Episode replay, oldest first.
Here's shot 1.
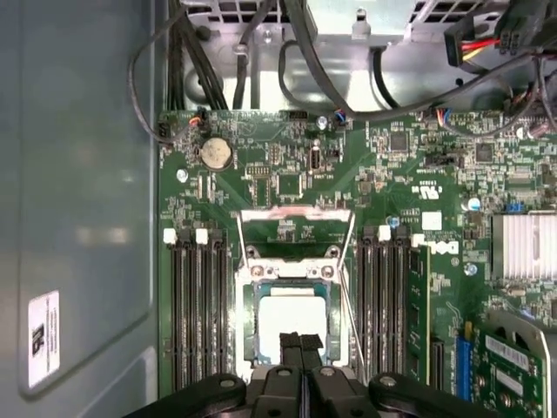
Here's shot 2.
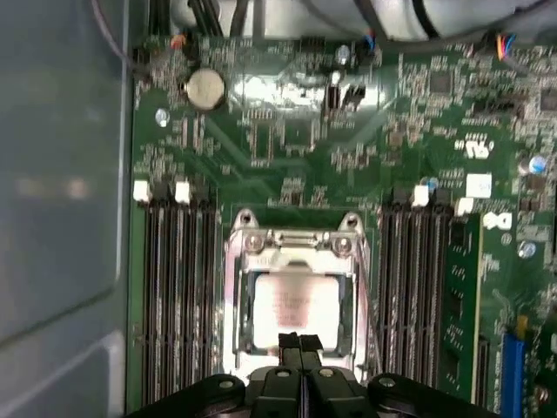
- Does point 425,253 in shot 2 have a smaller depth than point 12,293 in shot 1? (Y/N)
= N
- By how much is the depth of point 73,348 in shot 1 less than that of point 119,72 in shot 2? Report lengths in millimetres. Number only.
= 32
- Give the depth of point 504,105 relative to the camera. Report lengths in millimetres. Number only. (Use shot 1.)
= 228
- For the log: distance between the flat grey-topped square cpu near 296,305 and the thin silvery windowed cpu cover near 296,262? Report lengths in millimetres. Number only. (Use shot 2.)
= 22
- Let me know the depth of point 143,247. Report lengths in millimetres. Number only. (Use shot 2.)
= 182
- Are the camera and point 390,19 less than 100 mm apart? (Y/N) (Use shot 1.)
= N
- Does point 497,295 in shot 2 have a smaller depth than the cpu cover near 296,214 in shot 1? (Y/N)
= Y
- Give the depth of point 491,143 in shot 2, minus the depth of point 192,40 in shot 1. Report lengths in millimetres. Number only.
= -58
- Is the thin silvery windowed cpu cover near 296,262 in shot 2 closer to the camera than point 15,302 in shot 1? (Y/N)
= N
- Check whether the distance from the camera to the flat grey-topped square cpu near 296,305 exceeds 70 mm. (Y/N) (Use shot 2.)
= Y
